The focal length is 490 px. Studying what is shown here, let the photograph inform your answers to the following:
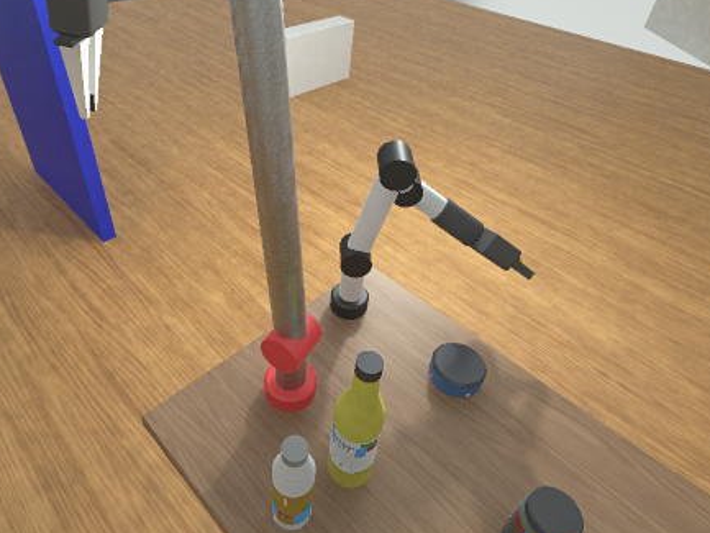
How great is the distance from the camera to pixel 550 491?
23.46 inches

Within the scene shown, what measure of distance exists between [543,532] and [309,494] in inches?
10.03

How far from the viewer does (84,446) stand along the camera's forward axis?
1263 mm

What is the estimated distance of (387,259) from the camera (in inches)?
76.28

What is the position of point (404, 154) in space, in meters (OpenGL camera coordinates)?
(0.067, 0.155, -0.684)

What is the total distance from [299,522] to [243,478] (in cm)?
9.8

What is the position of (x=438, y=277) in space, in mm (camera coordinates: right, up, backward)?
(310, -41, -1892)

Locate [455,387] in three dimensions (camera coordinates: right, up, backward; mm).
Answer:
(149, -183, -776)

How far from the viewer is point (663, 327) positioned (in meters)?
1.83

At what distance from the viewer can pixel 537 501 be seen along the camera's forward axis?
0.59 m

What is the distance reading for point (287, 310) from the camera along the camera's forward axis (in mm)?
617

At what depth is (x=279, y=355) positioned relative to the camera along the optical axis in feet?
2.16

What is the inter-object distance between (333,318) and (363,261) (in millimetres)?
143

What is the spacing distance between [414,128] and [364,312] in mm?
2115

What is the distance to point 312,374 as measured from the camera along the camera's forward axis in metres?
0.75

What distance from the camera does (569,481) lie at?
28.26 inches
